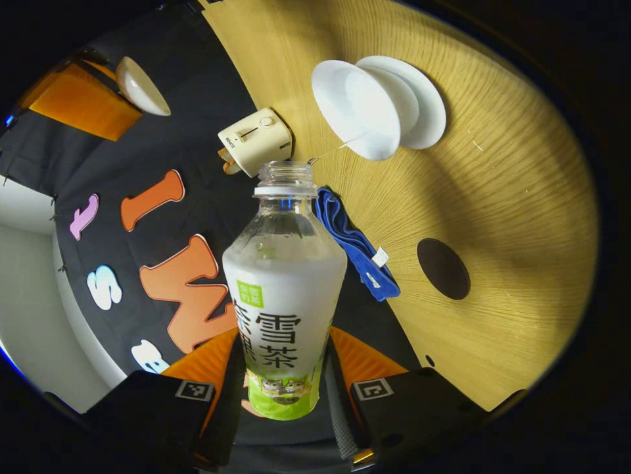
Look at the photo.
<question>What depth does the camera see pixel (246, 170) at?
A) 0.684m
B) 0.346m
C) 0.246m
D) 0.486m</question>
<answer>D</answer>
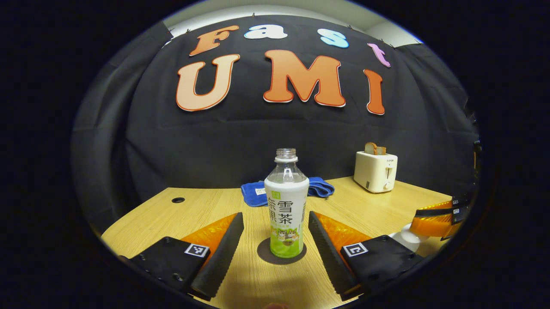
<question>What depth does the camera see pixel (181, 105) at?
A) 0.212m
B) 0.105m
C) 0.428m
D) 0.052m</question>
<answer>C</answer>
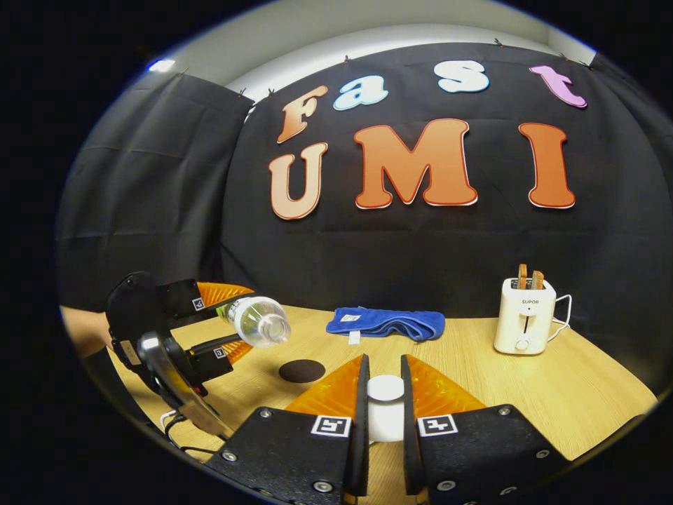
<question>What depth does the camera see pixel (547, 352) at?
A) 0.793m
B) 0.451m
C) 1.395m
D) 0.257m</question>
<answer>D</answer>
